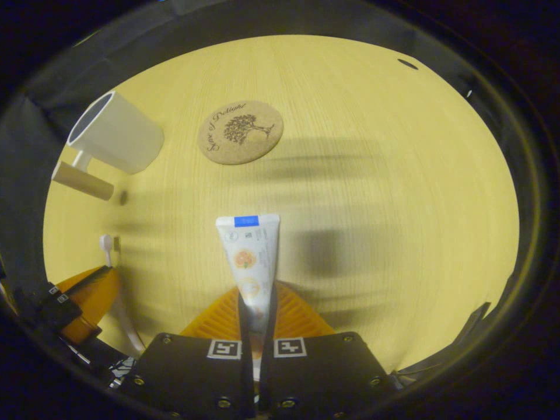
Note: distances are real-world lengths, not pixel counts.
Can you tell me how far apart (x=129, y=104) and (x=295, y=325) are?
0.25 meters

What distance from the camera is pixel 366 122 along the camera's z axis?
17.3 cm

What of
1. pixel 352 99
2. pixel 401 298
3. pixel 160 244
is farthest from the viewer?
pixel 352 99

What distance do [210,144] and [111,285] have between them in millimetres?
197

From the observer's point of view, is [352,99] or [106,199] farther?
[352,99]

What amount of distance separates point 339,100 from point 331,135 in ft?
0.22

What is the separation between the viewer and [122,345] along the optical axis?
5.09 inches

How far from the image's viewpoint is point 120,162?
5.79 inches

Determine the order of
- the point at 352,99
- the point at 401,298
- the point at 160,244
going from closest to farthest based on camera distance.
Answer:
the point at 401,298 → the point at 160,244 → the point at 352,99

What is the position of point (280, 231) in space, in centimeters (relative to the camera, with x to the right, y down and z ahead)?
(0.1, 1.9, 15.4)

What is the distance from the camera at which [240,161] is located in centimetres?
16.9

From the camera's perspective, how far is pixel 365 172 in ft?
0.52

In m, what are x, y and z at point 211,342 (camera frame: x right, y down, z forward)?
(-0.029, 0.069, 0.064)

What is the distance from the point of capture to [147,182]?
0.18 meters

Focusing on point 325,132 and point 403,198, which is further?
point 325,132

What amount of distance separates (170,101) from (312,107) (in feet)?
0.67

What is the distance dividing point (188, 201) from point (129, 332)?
0.21m

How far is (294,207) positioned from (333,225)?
0.119ft

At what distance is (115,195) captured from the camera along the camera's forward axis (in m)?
0.18

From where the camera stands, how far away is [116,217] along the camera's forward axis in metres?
0.17

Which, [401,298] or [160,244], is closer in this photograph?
[401,298]

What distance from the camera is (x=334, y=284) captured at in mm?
141

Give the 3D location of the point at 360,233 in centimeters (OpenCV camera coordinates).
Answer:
(6.7, 2.0, 14.8)
